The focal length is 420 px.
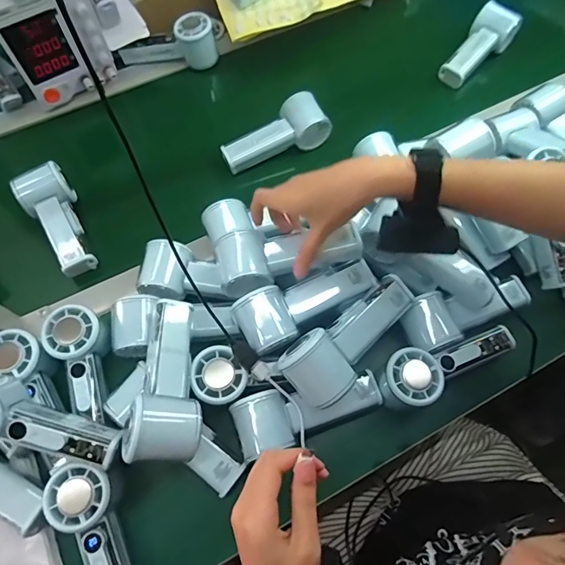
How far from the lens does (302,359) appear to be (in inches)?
15.54

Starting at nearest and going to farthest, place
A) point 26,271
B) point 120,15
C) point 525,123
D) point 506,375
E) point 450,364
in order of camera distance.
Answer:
point 450,364 → point 506,375 → point 525,123 → point 120,15 → point 26,271

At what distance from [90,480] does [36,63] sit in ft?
1.778

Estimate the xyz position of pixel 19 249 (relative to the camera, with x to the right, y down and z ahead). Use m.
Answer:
(-0.457, -0.057, 0.737)

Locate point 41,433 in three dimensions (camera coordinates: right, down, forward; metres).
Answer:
(-0.213, 0.133, 0.375)

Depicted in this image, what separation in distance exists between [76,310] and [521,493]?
1.880 ft

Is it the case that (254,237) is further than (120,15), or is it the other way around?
(120,15)

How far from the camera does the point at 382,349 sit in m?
0.487

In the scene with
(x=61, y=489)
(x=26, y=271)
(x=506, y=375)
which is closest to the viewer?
(x=61, y=489)

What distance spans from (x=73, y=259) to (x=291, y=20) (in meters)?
0.464

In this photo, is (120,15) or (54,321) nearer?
(54,321)

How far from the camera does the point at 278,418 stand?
41.9 cm

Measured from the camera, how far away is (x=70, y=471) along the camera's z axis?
38.7cm

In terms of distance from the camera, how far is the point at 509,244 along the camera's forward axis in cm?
47.9

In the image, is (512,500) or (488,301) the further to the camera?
(512,500)

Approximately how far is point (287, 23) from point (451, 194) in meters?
0.438

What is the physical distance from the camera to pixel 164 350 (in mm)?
413

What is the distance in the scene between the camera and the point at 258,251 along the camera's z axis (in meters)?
0.448

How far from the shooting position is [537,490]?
20.79 inches

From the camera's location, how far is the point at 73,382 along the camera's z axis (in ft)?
1.409

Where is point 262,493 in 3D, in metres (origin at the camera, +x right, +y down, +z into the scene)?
(-0.014, 0.146, 0.293)

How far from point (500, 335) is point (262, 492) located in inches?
12.39

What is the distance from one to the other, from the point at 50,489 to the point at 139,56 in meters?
0.624
